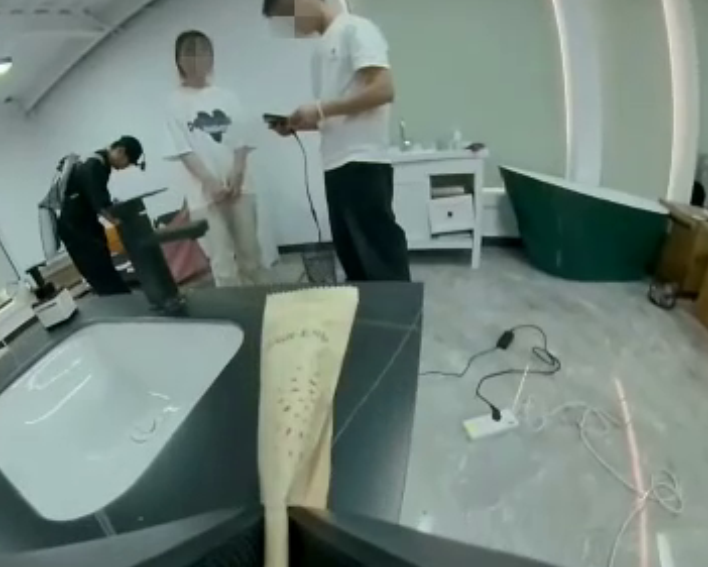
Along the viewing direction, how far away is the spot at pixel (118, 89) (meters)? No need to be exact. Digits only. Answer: 2.63
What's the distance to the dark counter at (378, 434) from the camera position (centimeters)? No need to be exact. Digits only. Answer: 21
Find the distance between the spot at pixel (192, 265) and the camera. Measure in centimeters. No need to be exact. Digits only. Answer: 216
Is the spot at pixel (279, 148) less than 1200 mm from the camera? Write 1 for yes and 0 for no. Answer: 0
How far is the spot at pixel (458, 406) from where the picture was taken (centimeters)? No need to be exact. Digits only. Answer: 117
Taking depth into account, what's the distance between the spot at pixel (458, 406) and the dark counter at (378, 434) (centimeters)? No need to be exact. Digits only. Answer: 111
